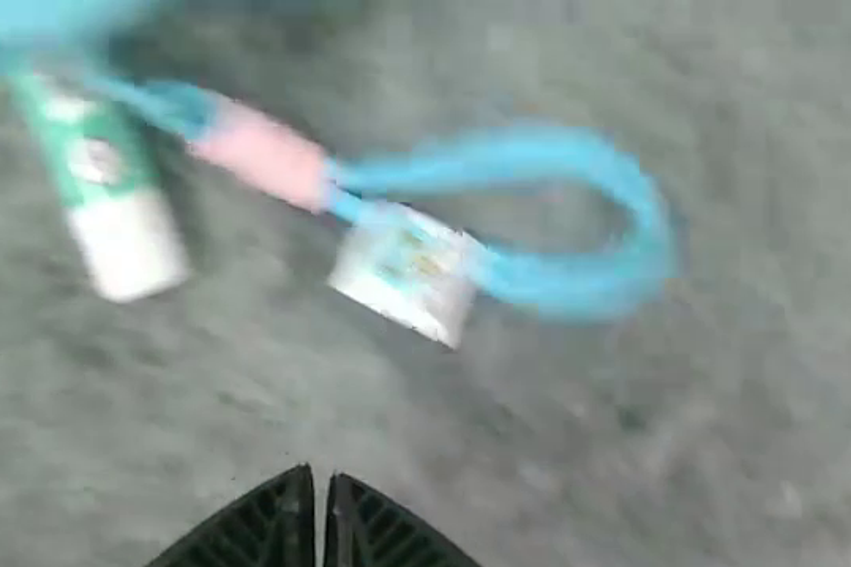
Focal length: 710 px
> distance camera the green-and-white stick
It's 156 mm away.
> How far should the jaws open to grab the green-and-white stick?
That'd be about 22 mm.
> What's the depth to the cyan strap?
It's roughly 189 mm from the lens.
> how far the cyan strap at (567, 237) from the green-and-white stick at (111, 207)
About 114 mm.
> Please estimate the real-world length of the green-and-white stick, taking its longest visible dimension.
It's 53 mm long.
